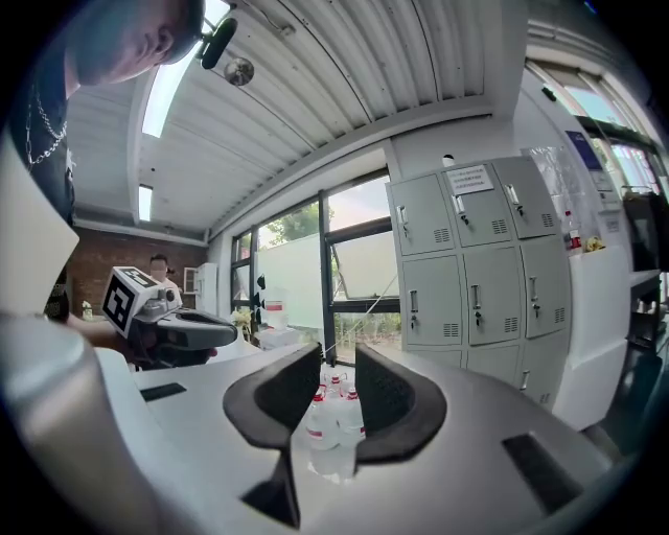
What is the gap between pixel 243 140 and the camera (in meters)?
1.39

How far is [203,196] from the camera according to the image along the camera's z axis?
2.21 m

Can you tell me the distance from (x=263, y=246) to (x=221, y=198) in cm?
120.9

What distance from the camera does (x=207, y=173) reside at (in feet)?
5.68

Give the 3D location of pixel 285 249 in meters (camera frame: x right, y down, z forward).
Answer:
(-0.785, -0.265, 2.403)

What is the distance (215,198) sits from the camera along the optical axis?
233.3 centimetres

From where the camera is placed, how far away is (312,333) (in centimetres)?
201.8

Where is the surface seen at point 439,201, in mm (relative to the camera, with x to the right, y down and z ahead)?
(534, -335, 694)

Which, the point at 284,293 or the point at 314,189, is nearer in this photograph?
the point at 284,293

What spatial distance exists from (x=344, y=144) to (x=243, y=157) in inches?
51.20

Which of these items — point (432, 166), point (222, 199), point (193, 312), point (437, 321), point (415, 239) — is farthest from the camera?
point (222, 199)

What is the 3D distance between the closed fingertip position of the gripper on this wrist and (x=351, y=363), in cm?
184.8

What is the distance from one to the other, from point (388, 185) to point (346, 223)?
106.4cm

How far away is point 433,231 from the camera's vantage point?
704 mm

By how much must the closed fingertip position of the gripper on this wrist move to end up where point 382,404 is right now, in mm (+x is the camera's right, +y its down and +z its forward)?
(34, 28, -34)

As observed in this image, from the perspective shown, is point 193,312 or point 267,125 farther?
point 267,125

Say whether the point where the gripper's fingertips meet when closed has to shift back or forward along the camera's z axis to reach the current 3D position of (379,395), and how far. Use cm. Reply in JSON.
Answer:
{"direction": "back", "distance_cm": 3.1}

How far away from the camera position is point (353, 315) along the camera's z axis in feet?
5.75

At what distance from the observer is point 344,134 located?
1.51m

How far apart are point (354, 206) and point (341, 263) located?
73.0 centimetres

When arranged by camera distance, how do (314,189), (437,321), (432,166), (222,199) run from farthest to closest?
(222,199) → (314,189) → (432,166) → (437,321)

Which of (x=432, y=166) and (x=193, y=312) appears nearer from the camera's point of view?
(x=193, y=312)

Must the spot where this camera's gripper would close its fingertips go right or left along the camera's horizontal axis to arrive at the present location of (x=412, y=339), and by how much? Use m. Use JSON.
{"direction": "right", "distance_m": 0.391}

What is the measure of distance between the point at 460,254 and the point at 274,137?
2.09 metres

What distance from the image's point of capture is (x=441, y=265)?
26.44 inches

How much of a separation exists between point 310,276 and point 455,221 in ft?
5.72

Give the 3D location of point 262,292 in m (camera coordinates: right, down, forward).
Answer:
(-1.260, 0.451, 2.561)
